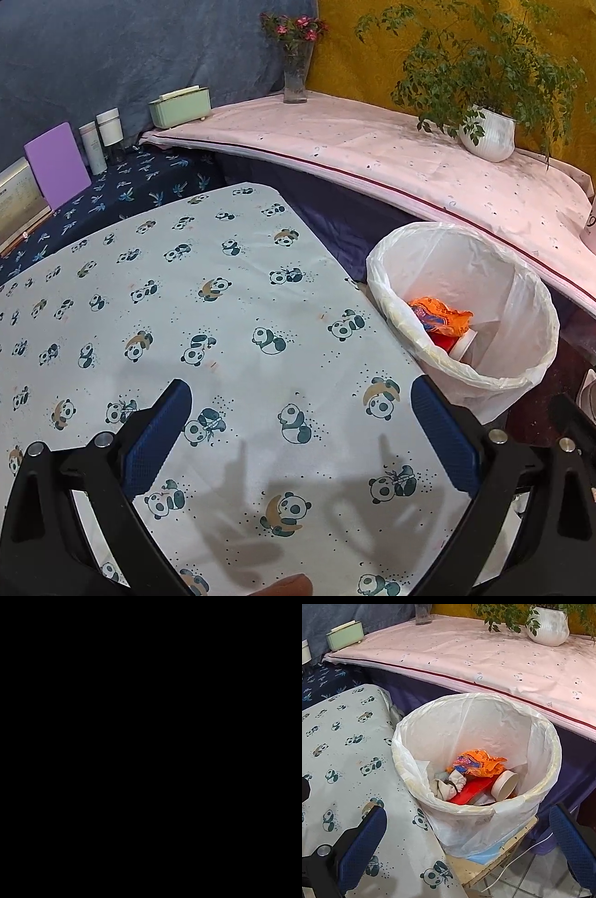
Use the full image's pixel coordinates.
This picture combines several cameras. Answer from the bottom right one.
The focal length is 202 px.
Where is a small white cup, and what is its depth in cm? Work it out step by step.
Position in the image: (505, 784)
Opposite edges: (494, 798), (514, 772)
Size in pixels = √((514 − 494)² + (798 − 772)²) = 33 px
Real size ≈ 6.7 cm
Distance from the camera = focal length × real size ÷ size in pixels = 202 × 6.7 ÷ 33 = 41.0 cm
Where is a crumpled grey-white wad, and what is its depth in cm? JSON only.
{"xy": [446, 786], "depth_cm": 36.7}
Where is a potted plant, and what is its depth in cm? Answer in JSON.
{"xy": [549, 624], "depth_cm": 52.8}
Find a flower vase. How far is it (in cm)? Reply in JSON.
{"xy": [423, 604], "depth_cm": 90.5}
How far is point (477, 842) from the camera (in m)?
0.25
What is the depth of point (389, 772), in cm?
26.7
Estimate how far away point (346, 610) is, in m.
0.76
